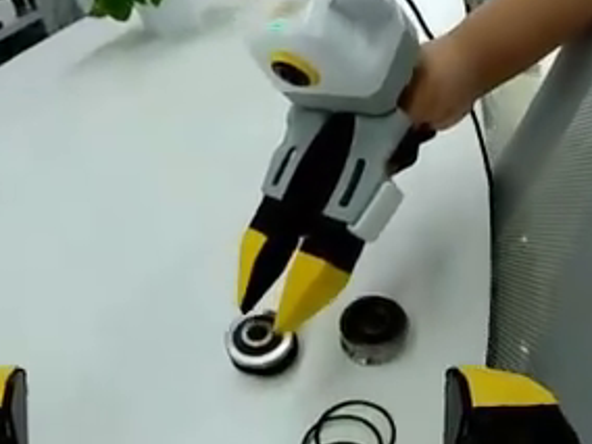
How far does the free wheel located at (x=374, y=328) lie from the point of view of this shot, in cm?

25.9 centimeters.

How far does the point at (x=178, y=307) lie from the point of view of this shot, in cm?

31.2 centimeters.

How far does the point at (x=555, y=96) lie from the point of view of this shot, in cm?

30.7 centimeters.

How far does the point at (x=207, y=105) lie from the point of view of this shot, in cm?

56.0 centimeters.

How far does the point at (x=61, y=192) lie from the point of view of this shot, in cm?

44.7 centimeters.

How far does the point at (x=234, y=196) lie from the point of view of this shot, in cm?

40.1 centimeters.

